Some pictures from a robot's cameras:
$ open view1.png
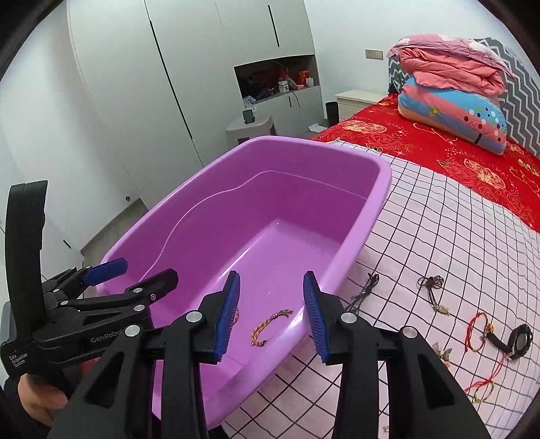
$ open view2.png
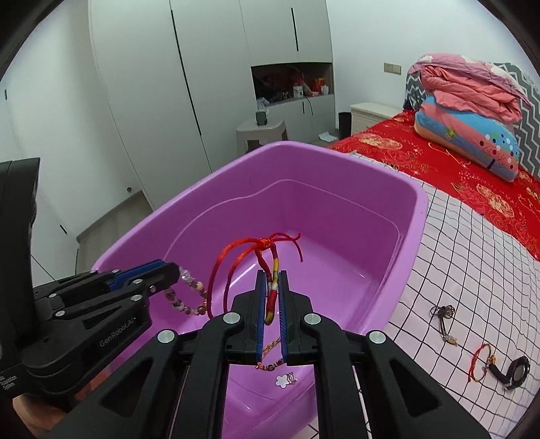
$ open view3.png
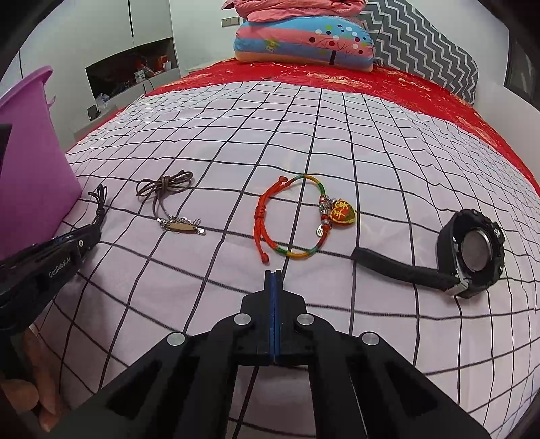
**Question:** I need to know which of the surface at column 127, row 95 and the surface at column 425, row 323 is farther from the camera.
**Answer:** The surface at column 127, row 95 is further.

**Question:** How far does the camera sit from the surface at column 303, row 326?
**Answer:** I'd estimate 7.3 centimetres.

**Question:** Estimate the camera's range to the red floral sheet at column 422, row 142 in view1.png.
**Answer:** Close to 62.1 centimetres.

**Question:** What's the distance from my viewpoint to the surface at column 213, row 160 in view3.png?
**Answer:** About 19.9 centimetres.

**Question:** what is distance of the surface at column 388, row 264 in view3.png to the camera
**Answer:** The depth is 11.5 centimetres.

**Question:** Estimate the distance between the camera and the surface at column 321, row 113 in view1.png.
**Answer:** It's 206.0 centimetres away.

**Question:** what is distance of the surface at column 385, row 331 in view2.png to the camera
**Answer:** 25.6 centimetres, roughly.

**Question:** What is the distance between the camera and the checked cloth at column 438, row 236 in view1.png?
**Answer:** Roughly 33.5 centimetres from the viewpoint.

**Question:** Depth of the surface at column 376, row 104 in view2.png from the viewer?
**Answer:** The surface at column 376, row 104 in view2.png sits about 151.3 centimetres away.

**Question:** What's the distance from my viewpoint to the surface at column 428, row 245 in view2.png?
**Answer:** About 34.8 centimetres.

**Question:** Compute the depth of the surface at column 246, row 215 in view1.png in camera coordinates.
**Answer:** 39.5 centimetres, roughly.

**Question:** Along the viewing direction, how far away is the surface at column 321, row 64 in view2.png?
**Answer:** 164.3 centimetres, roughly.

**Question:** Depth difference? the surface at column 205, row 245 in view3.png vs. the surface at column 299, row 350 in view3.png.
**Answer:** Around 7.5 centimetres deeper.

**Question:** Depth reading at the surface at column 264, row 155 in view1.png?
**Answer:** Depth: 35.5 centimetres.

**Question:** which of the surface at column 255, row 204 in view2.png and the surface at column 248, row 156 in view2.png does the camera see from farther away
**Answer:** The more distant is the surface at column 255, row 204 in view2.png.

